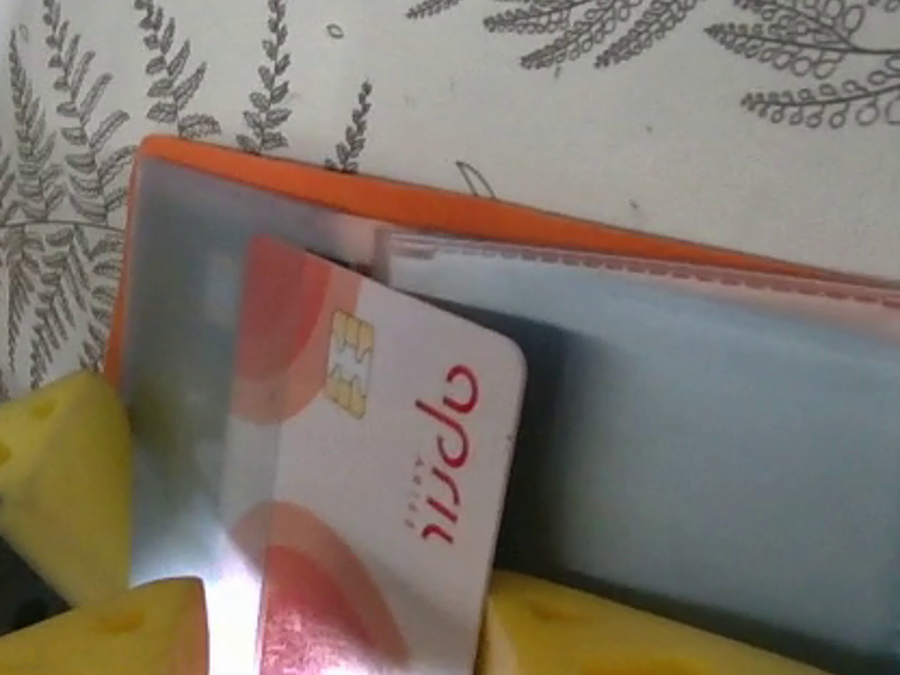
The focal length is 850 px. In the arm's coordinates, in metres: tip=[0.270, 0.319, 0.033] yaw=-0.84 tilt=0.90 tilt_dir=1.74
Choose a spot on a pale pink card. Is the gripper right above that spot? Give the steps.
Pale pink card: pixel (366, 490)
Spot straight below the gripper: (370, 603)
Gap right in the picture: about -0.002 m
Gap up in the picture: about 0.013 m
Picture right, in the arm's axes = (cos(yaw), sin(yaw)) = (cos(-0.84), sin(-0.84)) = (0.667, -0.745)
Picture up, in the arm's axes = (-sin(yaw), cos(yaw)) = (0.745, 0.667)
Move = gap right * picture right + gap up * picture up = -0.002 * (0.667, -0.745) + 0.013 * (0.745, 0.667) = (0.008, 0.010) m
Goal = tip + move = (0.270, 0.319) + (0.008, 0.010) = (0.278, 0.329) m
Length of the move = sqrt(0.008^2 + 0.010^2) = 0.013 m
Lined up (within 0.02 m)? 0.013 < 0.02, so yes
